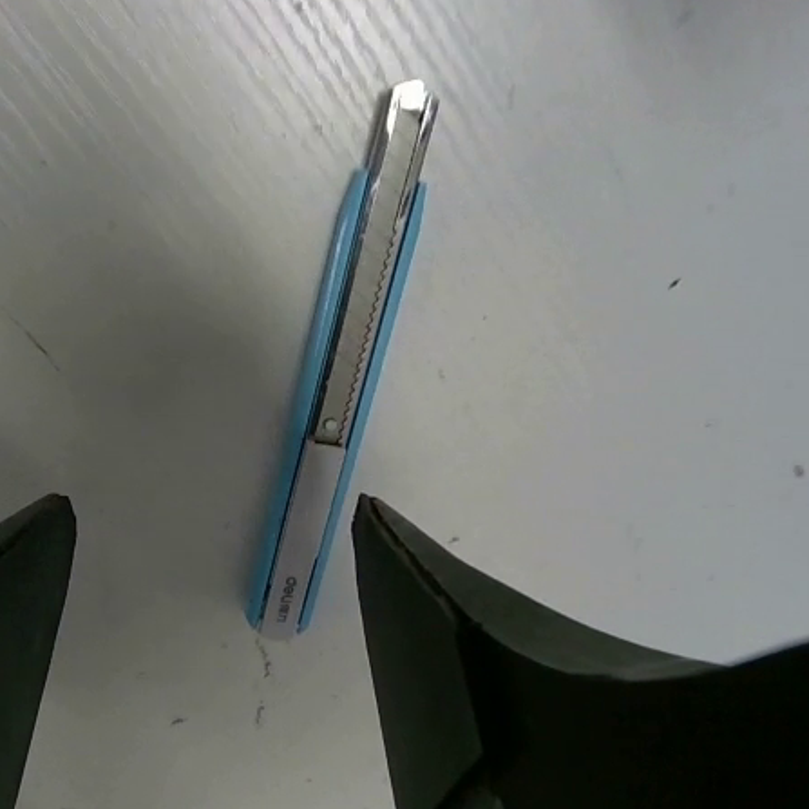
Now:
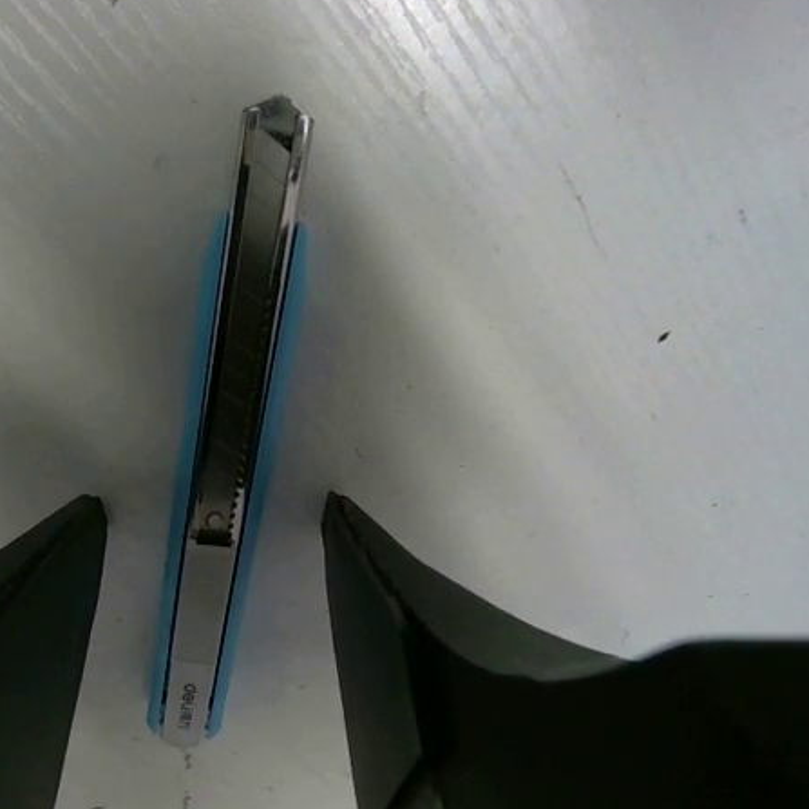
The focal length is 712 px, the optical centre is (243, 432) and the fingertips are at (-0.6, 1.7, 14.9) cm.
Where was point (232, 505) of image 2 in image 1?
[345, 412]
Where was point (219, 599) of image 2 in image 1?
[326, 497]
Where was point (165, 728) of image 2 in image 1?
[265, 621]
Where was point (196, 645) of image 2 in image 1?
[300, 540]
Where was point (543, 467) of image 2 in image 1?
[580, 390]
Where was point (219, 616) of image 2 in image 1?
[324, 513]
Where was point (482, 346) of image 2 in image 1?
[541, 288]
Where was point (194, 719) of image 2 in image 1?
[290, 612]
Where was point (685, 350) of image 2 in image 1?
[691, 295]
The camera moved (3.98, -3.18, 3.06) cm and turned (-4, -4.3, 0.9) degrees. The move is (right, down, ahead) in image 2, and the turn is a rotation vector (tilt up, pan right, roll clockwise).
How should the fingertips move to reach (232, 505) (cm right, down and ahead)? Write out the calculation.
Same point in image 1: (345, 412)
Lens distortion: small
Corrected for the turn = (345, 412) rotated by (4, 4.3, -0.9) degrees = (400, 359)
Parallax in x = 400 - 232 = 168 px
Pixels from centre = 400 - 243 = 157 px
Depth = (focal length * move right - pixels from centre * move ahead) / parallax = (712 * 3.98 - 157 * 3.06) / 168 = (2833.76 - 480.42) / 168 = 2353.34 / 168 = 14.0 cm
Right of the camera = (x - centre x) * depth / focal length = (232 - 243) * 14.0 / 712 = -0.2 cm
Down from the camera = (y - centre y) * depth / focal length = (505 - 432) * 14.0 / 712 = 1.4 cm
Offset = (right, down, depth) - fingertips = (-0.2, 1.4, 14.0) - (-0.6, 1.7, 14.9) = (0.4, -0.3, -0.9) cm
Between the fingers? yes
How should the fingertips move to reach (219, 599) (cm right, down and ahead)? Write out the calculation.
Same point in image 1: (326, 497)
Lens distortion: small
Corrected for the turn = (326, 497) rotated by (4, 4.3, -0.9) degrees = (381, 446)
Parallax in x = 381 - 219 = 162 px
Pixels from centre = 381 - 243 = 138 px
Depth = (focal length * move right - pixels from centre * move ahead) / parallax = (712 * 3.98 - 138 * 3.06) / 162 = (2833.76 - 422.28) / 162 = 2411.48 / 162 = 14.9 cm
Right of the camera = (x - centre x) * depth / focal length = (219 - 243) * 14.9 / 712 = -0.5 cm
Down from the camera = (y - centre y) * depth / focal length = (599 - 432) * 14.9 / 712 = 3.5 cm
Offset = (right, down, depth) - fingertips = (-0.5, 3.5, 14.9) - (-0.6, 1.7, 14.9) = (0.1, 1.8, 0.0) cm
Between the fingers? maybe
